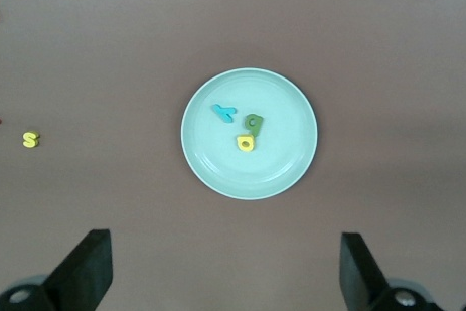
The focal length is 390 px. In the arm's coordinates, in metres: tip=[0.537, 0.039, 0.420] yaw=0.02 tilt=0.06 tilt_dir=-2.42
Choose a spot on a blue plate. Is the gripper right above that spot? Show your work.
Blue plate: pixel (240, 172)
Going straight down, the gripper lands at: (257, 96)
Offset right in the picture ≈ -0.029 m
Offset up in the picture ≈ -0.118 m
Picture right, in the arm's axes = (cos(yaw), sin(yaw)) = (cos(0.02), sin(0.02)) = (1.000, 0.020)
Picture up, in the arm's axes = (-sin(yaw), cos(yaw)) = (-0.020, 1.000)
Move = offset right × picture right + offset up × picture up = -0.029 × (1.000, 0.020) + (-0.118) × (-0.020, 1.000) = (-0.027, -0.119) m
New position = tip + move = (0.537, 0.039) + (-0.027, -0.119) = (0.510, -0.080) m
Length of the move = √((-0.027)² + (-0.119)²) = 0.122 m
Lined up (within 0.02 m)? 0.122 ≥ 0.02, so no
